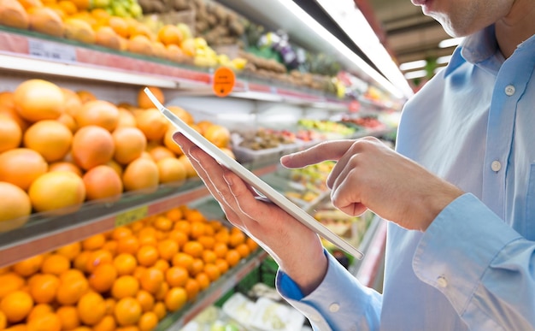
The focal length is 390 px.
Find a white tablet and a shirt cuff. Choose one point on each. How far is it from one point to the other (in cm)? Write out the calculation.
White tablet: pixel (254, 180), depth ≈ 35.6 cm
Shirt cuff: pixel (461, 248), depth ≈ 36.1 cm
Offset in the image plane ≈ 20.0 cm
Depth offset = 36.1 - 35.6 = 0.5 cm
Straight-line distance = sqrt(offset in the image plane^2 + depth offset^2) = sqrt(20.0^2 + 0.5^2) = 20.0 cm
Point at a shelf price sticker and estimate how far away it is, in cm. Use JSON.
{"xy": [51, 50], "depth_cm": 60.2}
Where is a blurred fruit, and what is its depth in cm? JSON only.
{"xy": [57, 192], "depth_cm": 59.1}
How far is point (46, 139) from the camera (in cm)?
64.4
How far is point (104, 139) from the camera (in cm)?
70.2
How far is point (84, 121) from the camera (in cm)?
73.8
